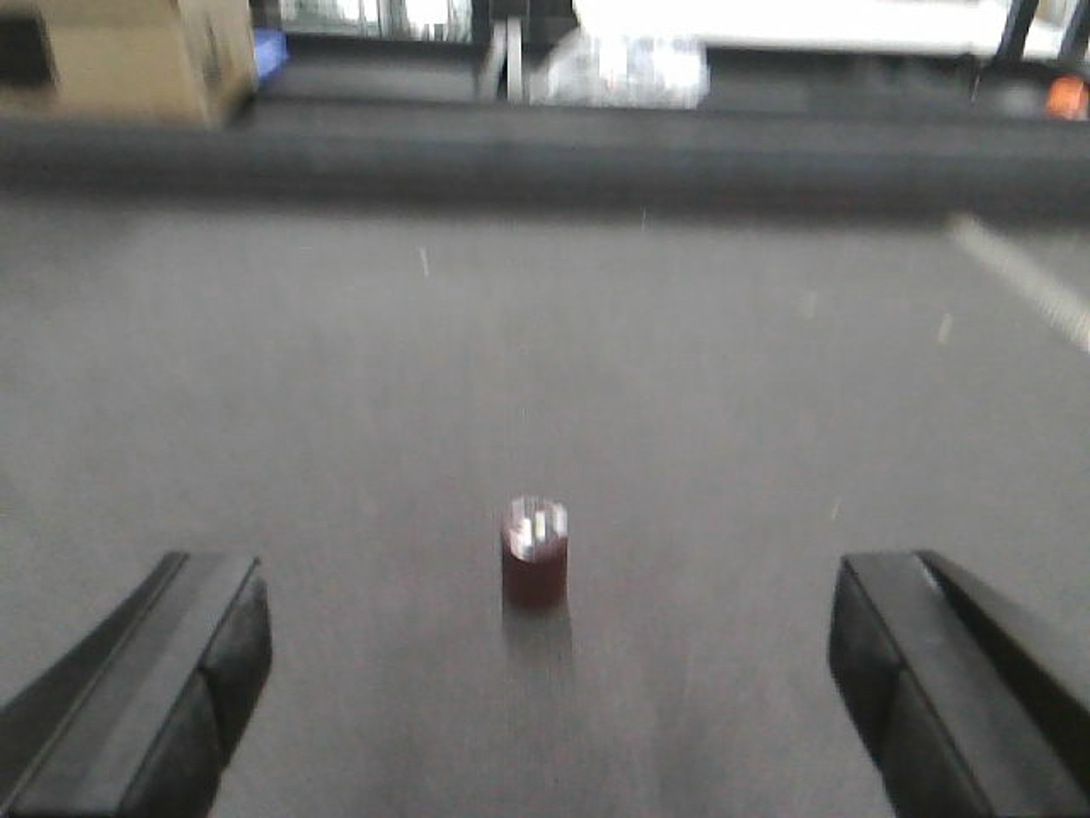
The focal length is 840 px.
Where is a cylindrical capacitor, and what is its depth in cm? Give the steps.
Pixel: (535, 524)
Endpoints: (533, 498), (533, 607)
Size in the image = 607 - 498 = 109 px
Actual size ~ 4.9 cm
Distance = focal length * actual size / size in the image = 840 * 4.9 / 109 = 37.8 cm
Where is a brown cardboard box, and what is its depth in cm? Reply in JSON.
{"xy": [160, 60], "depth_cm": 74.8}
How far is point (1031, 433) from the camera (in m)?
0.527
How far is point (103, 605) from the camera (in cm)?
38.3
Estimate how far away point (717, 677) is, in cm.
36.3
